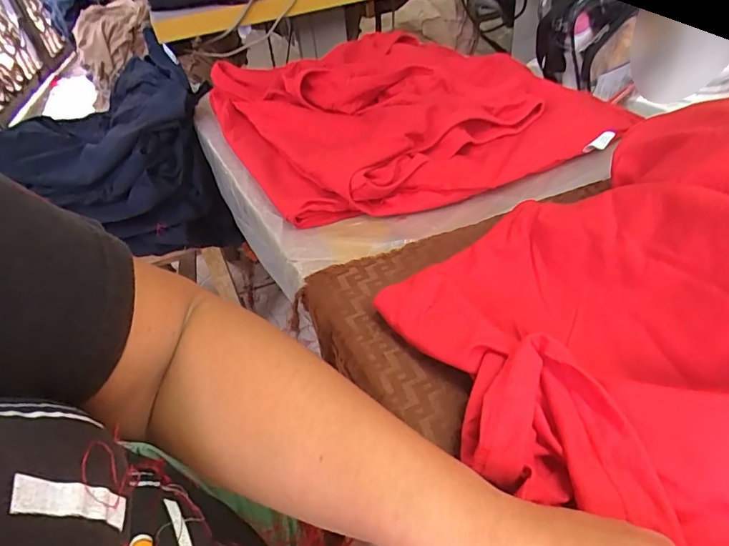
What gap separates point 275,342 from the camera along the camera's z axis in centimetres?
23.5

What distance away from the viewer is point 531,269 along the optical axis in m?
0.375

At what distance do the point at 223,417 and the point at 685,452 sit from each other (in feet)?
0.764

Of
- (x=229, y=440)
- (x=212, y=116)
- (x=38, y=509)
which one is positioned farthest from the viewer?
(x=212, y=116)

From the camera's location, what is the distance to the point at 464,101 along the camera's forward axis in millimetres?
539

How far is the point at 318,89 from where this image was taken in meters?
0.606

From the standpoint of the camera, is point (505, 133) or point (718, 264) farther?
point (505, 133)

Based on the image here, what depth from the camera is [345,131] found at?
1.855ft

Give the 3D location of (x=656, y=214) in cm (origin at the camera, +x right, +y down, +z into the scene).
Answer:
(19.7, -3.9, 30.2)

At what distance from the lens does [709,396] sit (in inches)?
9.13

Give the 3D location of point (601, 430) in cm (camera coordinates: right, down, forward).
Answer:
(13.3, 8.9, 25.2)

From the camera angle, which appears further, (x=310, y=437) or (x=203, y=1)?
(x=203, y=1)

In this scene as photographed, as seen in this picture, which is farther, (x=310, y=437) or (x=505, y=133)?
(x=505, y=133)

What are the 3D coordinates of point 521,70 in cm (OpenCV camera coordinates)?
(20.7, -26.7, 59.1)

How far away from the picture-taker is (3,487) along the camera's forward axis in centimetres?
13.0

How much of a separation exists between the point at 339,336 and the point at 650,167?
276mm

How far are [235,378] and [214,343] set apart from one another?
0.074ft

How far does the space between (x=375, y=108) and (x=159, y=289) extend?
443 millimetres

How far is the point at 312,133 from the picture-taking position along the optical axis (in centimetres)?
58.7

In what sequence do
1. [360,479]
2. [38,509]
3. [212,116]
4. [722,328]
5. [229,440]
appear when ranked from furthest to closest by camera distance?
[212,116], [722,328], [229,440], [360,479], [38,509]

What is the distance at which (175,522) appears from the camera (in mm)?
230

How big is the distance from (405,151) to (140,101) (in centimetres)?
52.2

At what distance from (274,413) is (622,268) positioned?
25.7 centimetres
